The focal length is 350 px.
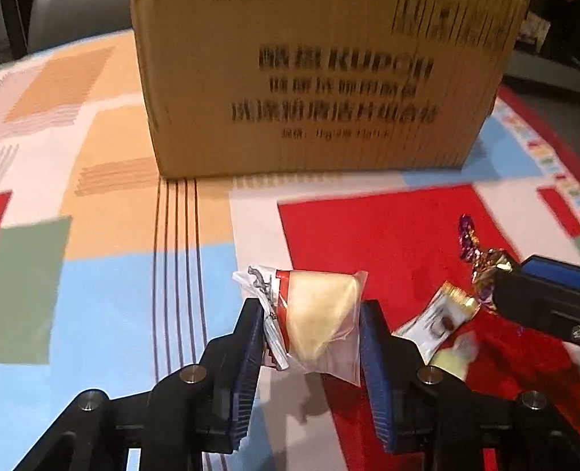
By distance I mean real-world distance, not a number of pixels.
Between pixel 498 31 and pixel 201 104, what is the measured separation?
186 millimetres

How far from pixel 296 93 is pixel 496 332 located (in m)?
0.181

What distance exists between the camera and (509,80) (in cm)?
200.2

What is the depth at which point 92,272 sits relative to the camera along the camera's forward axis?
0.186m

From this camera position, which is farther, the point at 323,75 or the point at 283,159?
the point at 283,159

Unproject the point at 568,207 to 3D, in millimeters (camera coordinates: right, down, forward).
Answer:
(255, -23, 248)

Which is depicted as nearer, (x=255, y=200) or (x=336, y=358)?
(x=336, y=358)

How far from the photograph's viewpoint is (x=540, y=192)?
25.6 centimetres

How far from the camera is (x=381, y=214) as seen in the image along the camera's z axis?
0.228m

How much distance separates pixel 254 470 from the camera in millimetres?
129

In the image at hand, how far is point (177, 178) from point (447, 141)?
19.6cm

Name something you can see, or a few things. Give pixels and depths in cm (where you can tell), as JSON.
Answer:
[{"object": "colourful patchwork cloth", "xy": [28, 232], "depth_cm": 19.9}, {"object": "clear-wrapped yellow cake packet", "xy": [315, 318]}, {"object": "white-and-gold sachet", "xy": [439, 323], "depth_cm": 16.7}]

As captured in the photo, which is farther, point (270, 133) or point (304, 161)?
point (304, 161)

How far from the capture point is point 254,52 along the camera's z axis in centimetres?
16.6

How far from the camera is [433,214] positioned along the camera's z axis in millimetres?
231

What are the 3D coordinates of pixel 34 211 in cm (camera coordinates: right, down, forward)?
(-19.0, -1.5, 21.1)

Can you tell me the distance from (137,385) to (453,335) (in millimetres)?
164

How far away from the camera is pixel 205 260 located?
0.647 feet
